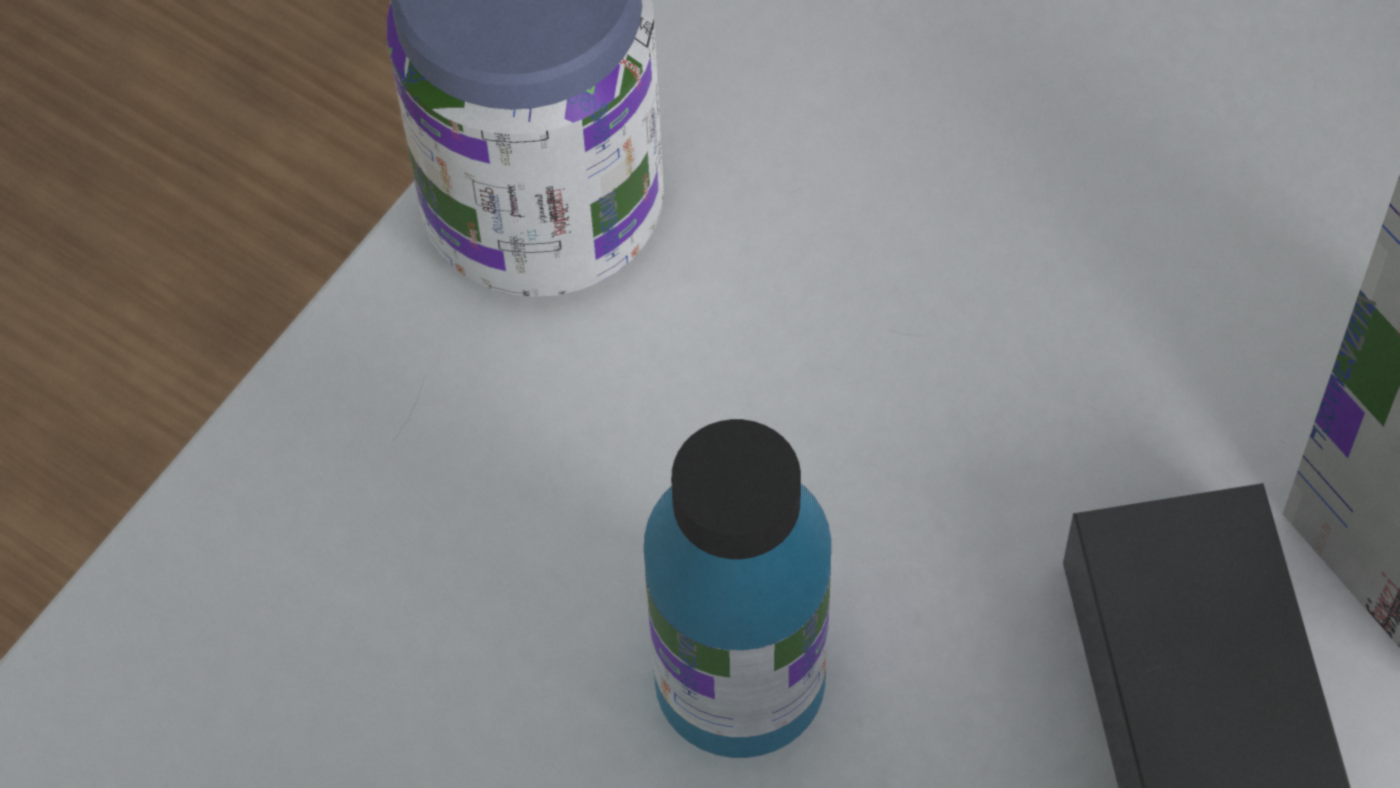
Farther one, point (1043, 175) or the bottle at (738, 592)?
Point (1043, 175)
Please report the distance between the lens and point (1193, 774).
74.7cm
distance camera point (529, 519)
82.0cm
